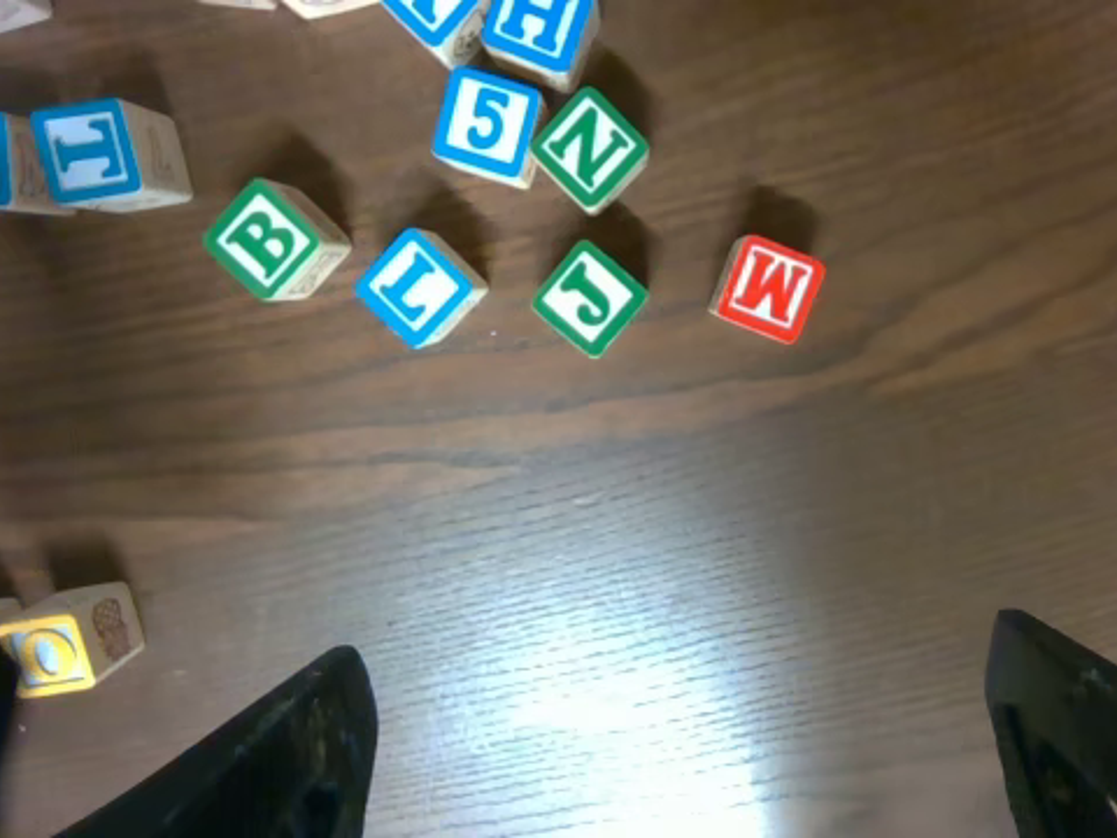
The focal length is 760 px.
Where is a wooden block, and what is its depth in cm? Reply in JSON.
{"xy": [70, 638], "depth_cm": 27.5}
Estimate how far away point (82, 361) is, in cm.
28.8
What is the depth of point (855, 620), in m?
0.315
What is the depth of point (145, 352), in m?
0.288
